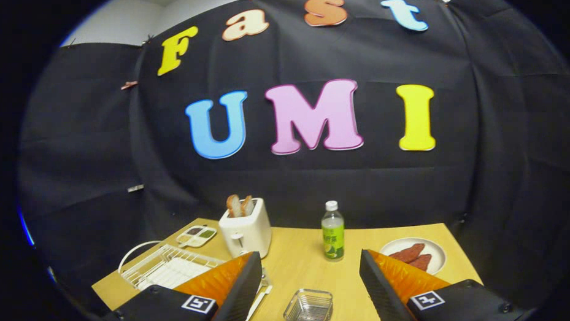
What's the depth to the boxy white toaster at pixel (246, 231)? Answer in cm.
52.6 cm.
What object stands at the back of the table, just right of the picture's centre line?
A bottle with a green label
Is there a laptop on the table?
No, there is no laptop on the table.
please estimate depth for the pale wooden table at pixel (300, 252)
Answer in cm.
56.9 cm.
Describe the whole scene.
A pale wooden table holds a white toaster with brown slices sticking out, a green-labelled bottle, a white wire rack, a clear container and a pale plate of reddish-brown items. Behind it hangs a black cloth with colourful letters spelling "Fast UMI". The gripper's orange and black fingers reach in from the bottom.
Please compute the straight-line distance between pixel (355, 86) and the pale wooden table at pixel (300, 252). Answer in cm.
69.0 cm.
